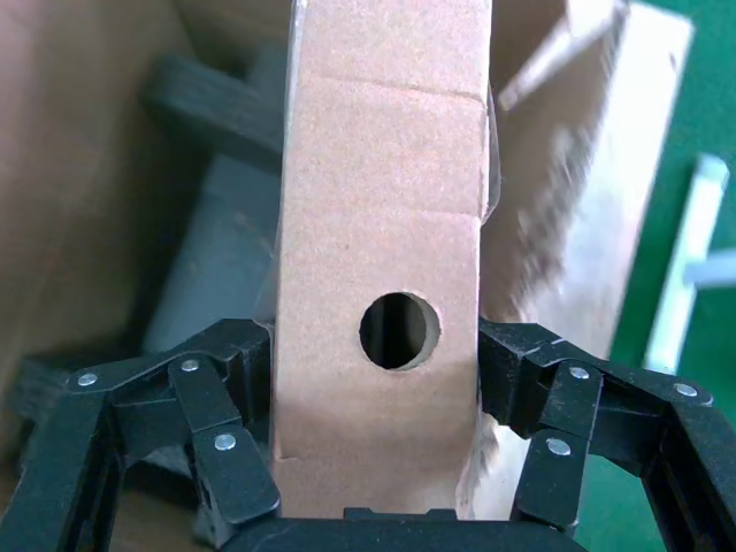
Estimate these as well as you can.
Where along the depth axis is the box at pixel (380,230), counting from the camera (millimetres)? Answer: 124 millimetres
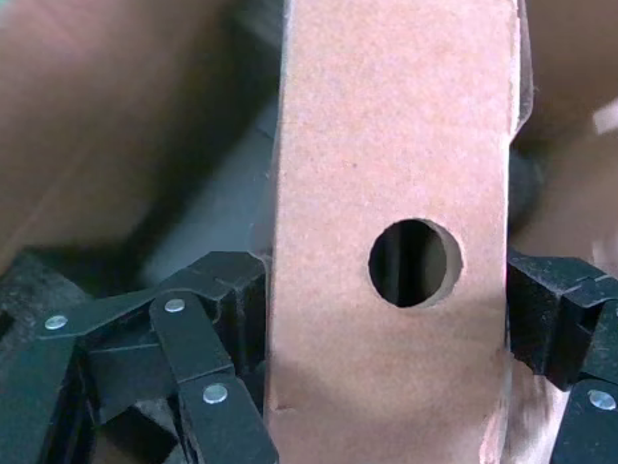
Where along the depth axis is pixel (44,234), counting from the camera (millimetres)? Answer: 455 millimetres
